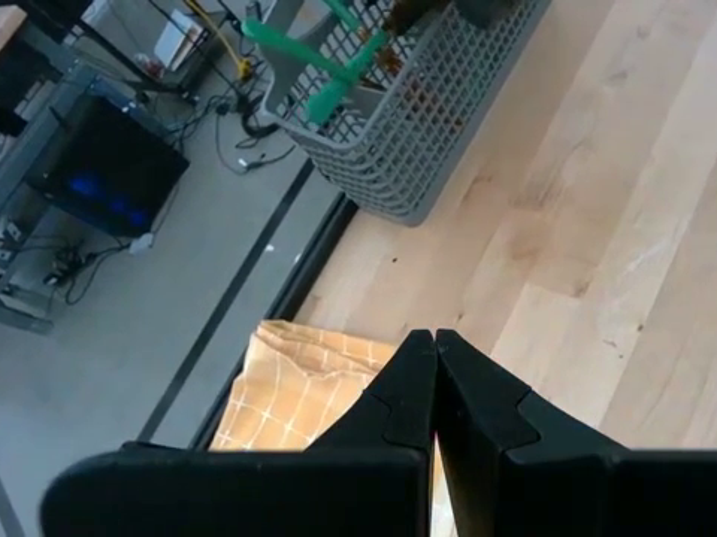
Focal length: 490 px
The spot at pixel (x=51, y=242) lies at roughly 260.0 cm from the camera.
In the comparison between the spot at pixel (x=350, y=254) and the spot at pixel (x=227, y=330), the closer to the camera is the spot at pixel (x=350, y=254).
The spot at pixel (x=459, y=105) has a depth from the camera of 44.9 cm.
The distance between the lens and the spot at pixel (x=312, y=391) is 43.6 cm.
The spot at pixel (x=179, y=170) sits 238.6 cm from the camera.
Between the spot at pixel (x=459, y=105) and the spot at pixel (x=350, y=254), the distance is 18.1 cm.
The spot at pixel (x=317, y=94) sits 42.2 cm from the camera.
